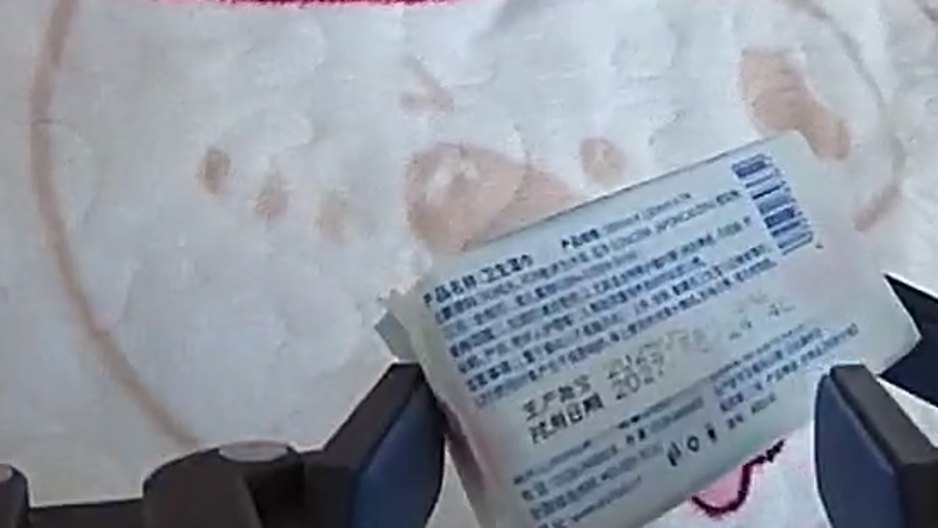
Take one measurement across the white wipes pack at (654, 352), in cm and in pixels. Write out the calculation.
True size ≈ 3.9 cm
Endpoints: (578, 206), (720, 478)
Size in pixels = √((720 - 578)² + (478 - 206)²) = 307 px
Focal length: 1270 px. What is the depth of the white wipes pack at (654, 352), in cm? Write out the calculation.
Distance from the camera = focal length × true size / size in pixels = 1270 × 3.9 / 307 = 16.1 cm
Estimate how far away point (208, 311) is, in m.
0.254
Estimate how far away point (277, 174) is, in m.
0.273
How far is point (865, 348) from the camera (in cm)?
17.2
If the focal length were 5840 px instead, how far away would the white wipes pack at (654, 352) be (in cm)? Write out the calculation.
Distance from the camera = focal length × true size / size in pixels = 5840 × 3.9 / 307 = 74.2 cm
